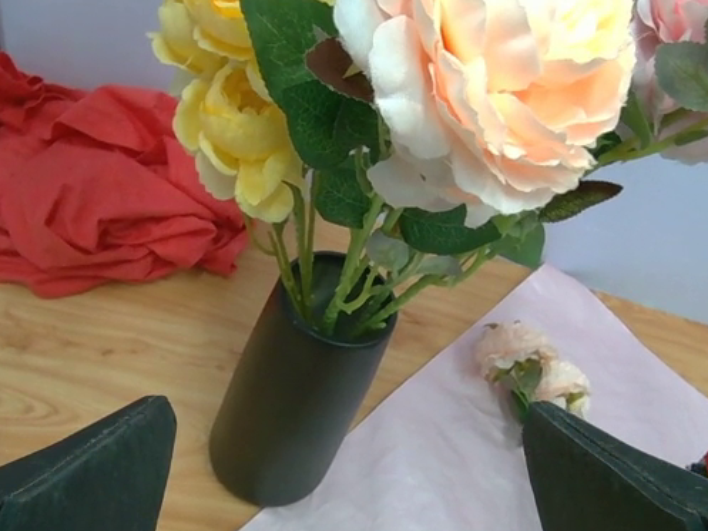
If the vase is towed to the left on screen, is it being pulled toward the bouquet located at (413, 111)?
no
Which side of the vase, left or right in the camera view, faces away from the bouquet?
left
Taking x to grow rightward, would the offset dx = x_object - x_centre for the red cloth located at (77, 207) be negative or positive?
negative
